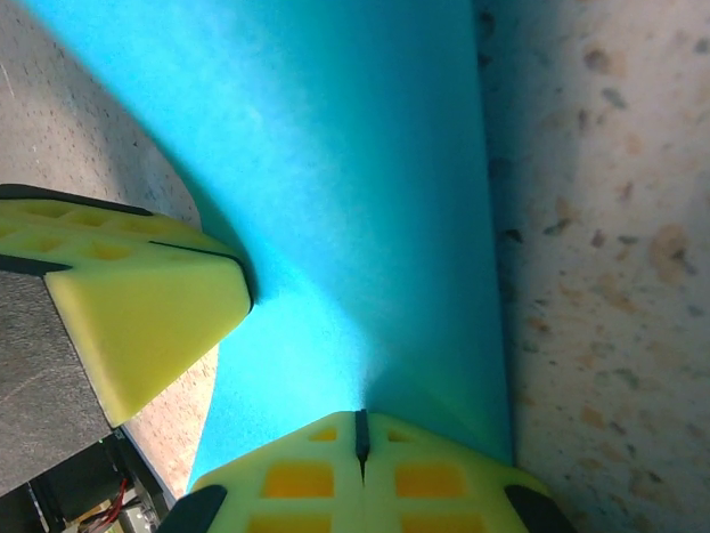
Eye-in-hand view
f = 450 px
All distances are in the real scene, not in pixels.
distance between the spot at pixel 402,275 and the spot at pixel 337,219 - 1.5 centimeters
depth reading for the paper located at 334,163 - 7.1 centimeters
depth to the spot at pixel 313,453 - 7.2 centimeters
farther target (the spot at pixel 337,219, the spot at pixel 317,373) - the spot at pixel 317,373
